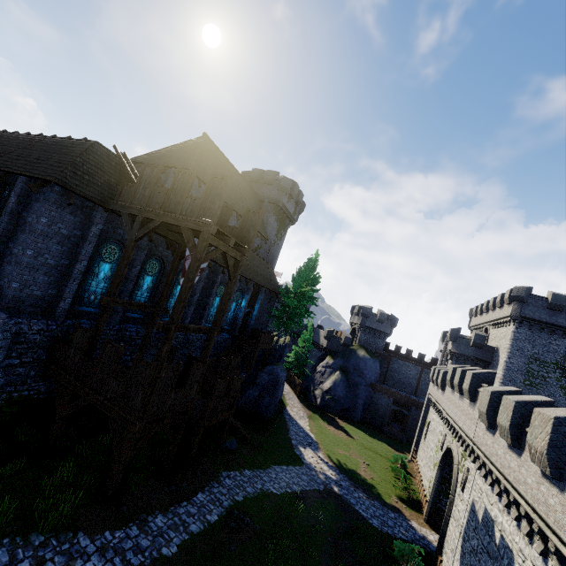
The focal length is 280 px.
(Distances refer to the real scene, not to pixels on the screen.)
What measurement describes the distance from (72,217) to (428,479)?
108 ft

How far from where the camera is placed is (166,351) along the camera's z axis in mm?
11047

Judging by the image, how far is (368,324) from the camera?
49.3 meters

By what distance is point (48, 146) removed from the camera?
1516cm

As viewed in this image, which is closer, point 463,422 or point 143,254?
point 143,254

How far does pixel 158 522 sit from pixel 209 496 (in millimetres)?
3332

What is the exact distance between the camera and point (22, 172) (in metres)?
12.6

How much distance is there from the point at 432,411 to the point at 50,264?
36483 millimetres

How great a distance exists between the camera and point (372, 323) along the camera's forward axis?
1946 inches

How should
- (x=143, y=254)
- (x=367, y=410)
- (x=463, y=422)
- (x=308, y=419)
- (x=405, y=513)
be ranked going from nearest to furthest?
(x=143, y=254), (x=463, y=422), (x=405, y=513), (x=308, y=419), (x=367, y=410)

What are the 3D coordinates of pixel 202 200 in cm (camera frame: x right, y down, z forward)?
(-333, -344, 1177)

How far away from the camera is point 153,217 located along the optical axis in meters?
12.6

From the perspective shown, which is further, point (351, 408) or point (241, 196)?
point (351, 408)

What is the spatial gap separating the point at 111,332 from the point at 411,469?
3345 centimetres

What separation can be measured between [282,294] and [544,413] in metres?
26.1

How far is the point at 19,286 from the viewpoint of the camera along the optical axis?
12141 millimetres

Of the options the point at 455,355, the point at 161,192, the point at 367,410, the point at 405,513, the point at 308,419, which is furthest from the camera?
the point at 367,410

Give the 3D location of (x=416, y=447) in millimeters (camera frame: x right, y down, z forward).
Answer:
(15993, 19583, 33781)

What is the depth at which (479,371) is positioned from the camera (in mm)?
17969

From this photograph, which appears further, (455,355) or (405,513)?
(455,355)

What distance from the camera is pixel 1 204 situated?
1378cm

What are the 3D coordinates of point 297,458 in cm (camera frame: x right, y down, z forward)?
(130, 1563, 2520)

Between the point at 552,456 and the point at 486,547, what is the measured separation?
7.55 m
